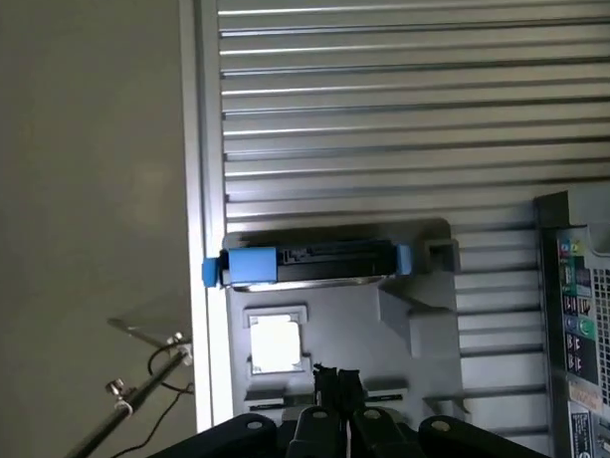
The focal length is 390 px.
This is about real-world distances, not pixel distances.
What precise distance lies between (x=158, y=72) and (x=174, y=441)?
1.154 m

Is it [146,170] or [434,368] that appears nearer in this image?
[434,368]

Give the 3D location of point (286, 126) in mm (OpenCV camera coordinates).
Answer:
(-18, -98, 380)

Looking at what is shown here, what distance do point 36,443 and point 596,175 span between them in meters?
1.558

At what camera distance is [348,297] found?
36.6cm

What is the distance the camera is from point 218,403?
36.4 centimetres

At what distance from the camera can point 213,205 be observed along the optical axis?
375 millimetres

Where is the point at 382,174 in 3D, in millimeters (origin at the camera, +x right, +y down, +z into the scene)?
(75, -52, 380)

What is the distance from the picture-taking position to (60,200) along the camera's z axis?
4.015ft

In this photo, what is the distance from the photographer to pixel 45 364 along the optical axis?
1.196m

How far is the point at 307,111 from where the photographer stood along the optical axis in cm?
38.2

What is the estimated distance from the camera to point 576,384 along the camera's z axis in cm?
34.4

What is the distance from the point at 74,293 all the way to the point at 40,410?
37.9cm

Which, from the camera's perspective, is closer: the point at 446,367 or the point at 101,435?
the point at 446,367

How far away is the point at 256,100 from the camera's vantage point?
38.0 centimetres

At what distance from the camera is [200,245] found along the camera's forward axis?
37.2 centimetres

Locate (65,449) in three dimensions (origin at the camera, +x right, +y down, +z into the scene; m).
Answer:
(-0.744, 0.685, 1.187)

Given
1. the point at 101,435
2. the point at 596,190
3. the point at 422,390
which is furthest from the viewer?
the point at 101,435

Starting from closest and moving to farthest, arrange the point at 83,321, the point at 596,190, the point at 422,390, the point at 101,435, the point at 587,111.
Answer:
the point at 596,190 → the point at 422,390 → the point at 587,111 → the point at 101,435 → the point at 83,321

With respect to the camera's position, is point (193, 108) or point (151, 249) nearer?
point (193, 108)

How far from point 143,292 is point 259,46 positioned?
1.007 metres

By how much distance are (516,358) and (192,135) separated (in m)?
0.380

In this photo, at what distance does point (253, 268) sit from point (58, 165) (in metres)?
1.285
